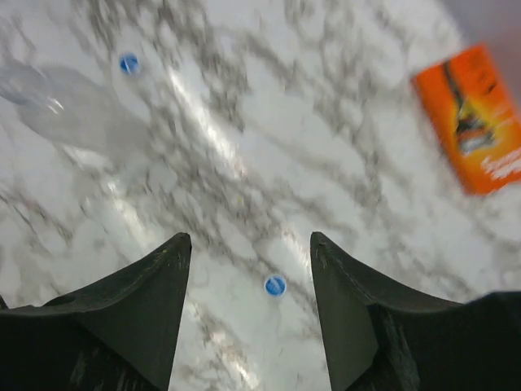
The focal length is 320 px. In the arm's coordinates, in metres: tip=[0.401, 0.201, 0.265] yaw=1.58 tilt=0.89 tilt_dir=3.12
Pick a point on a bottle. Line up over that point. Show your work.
Bottle: pixel (62, 105)
Spot straight below the gripper: (252, 216)
Gap right in the picture ≈ -0.251 m
Gap up in the picture ≈ 0.151 m
Picture right, in the arm's axes = (cos(yaw), sin(yaw)) = (cos(1.58), sin(1.58)) = (-0.009, 1.000)
Picture up, in the arm's axes = (-sin(yaw), cos(yaw)) = (-1.000, -0.009)
Move = gap right × picture right + gap up × picture up = -0.251 × (-0.009, 1.000) + 0.151 × (-1.000, -0.009) = (-0.149, -0.252) m
Goal = tip + move = (0.401, 0.201) + (-0.149, -0.252) = (0.252, -0.051) m
Distance to move = √((-0.149)² + (-0.252)²) = 0.293 m
Already lined up (within 0.02 m)? 0.293 ≥ 0.02, so no
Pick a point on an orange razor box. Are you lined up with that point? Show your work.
Orange razor box: pixel (466, 97)
Spot straight below the gripper: (252, 216)
Gap right in the picture ≈ 0.277 m
Gap up in the picture ≈ 0.150 m
Picture right, in the arm's axes = (cos(yaw), sin(yaw)) = (cos(1.58), sin(1.58)) = (-0.009, 1.000)
Picture up, in the arm's axes = (-sin(yaw), cos(yaw)) = (-1.000, -0.009)
Move = gap right × picture right + gap up × picture up = 0.277 × (-0.009, 1.000) + 0.150 × (-1.000, -0.009) = (-0.152, 0.276) m
Goal = tip + move = (0.401, 0.201) + (-0.152, 0.276) = (0.249, 0.477) m
Distance to move = √((-0.152)² + 0.276²) = 0.315 m
Lined up (within 0.02 m)? 0.315 ≥ 0.02, so no
